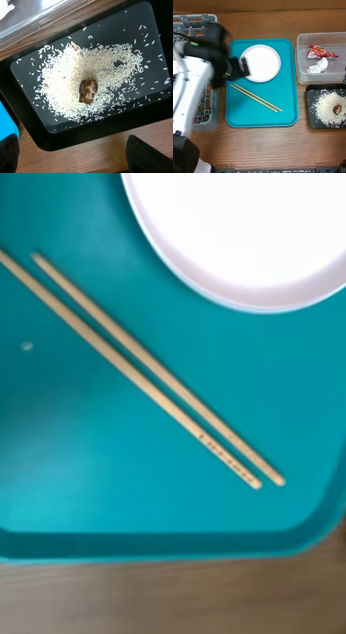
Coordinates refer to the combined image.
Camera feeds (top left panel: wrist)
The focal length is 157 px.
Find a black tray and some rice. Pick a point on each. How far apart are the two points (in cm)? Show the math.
Black tray: pixel (169, 103), depth ≈ 26.8 cm
Rice: pixel (111, 62), depth ≈ 25.6 cm
Difference across the image ≈ 12.5 cm
Depth difference = 26.8 - 25.6 = 1.2 cm
Total distance = √(difference across the image² + depth difference²) = √(12.5² + 1.2²) = 12.6 cm
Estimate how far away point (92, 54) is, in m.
0.254
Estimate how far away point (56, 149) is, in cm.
30.0
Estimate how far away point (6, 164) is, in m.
0.079
